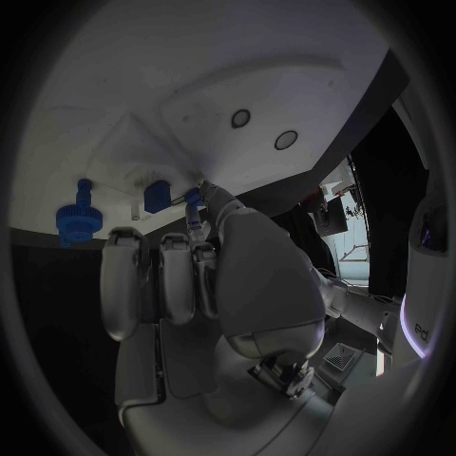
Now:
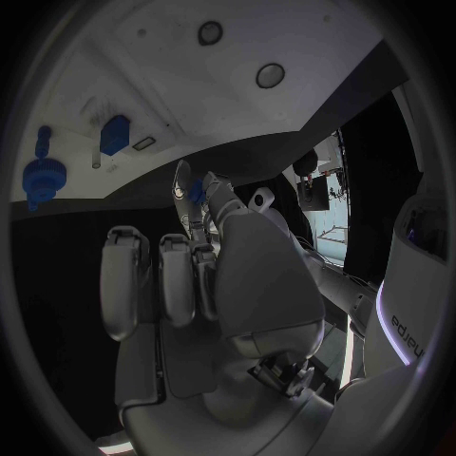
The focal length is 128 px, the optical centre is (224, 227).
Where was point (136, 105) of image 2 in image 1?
[176, 173]
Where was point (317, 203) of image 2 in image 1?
[335, 226]
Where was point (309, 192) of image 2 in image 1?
[325, 216]
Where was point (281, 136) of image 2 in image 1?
[295, 177]
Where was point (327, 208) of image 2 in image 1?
[345, 229]
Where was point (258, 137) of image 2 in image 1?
[275, 182]
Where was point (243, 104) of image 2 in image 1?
[263, 163]
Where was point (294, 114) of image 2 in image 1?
[306, 160]
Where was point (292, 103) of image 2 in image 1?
[303, 153]
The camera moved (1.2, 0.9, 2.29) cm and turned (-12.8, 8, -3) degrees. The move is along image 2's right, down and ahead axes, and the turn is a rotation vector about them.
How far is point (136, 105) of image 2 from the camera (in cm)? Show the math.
Same point in image 1: (176, 173)
Lens distortion: too large to triangulate
Depth by eye ≈ 6.3 cm
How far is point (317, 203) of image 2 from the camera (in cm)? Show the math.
Same point in image 1: (335, 226)
Lens distortion: too large to triangulate
Depth by eye ≈ 133.2 cm
